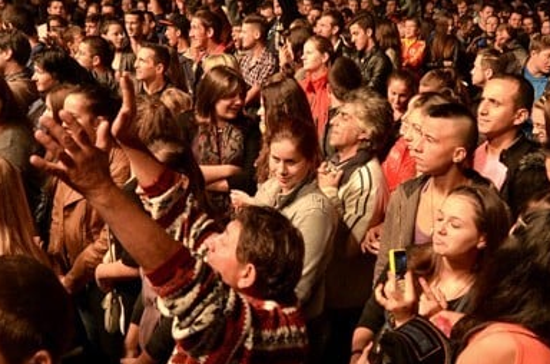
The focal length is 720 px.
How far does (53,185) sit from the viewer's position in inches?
180

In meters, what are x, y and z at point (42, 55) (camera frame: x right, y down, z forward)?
(-1.96, -1.07, 6.44)

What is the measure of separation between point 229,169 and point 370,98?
1137 mm

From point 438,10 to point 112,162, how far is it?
13.2 meters

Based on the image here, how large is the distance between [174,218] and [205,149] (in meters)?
2.82

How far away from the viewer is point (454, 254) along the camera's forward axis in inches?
110

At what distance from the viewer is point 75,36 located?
919cm

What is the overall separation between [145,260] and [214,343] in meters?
0.35

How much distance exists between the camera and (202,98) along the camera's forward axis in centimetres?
532

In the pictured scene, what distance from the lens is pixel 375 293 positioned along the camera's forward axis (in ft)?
9.62

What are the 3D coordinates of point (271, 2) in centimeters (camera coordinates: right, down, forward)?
(-3, -380, 1564)

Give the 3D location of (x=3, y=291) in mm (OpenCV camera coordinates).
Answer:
(-695, 287, 1931)

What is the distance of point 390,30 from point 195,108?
5186 millimetres

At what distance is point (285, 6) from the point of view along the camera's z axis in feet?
54.5

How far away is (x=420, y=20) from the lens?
13.3 m

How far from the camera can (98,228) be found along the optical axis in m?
4.18

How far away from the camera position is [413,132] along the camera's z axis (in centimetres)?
391
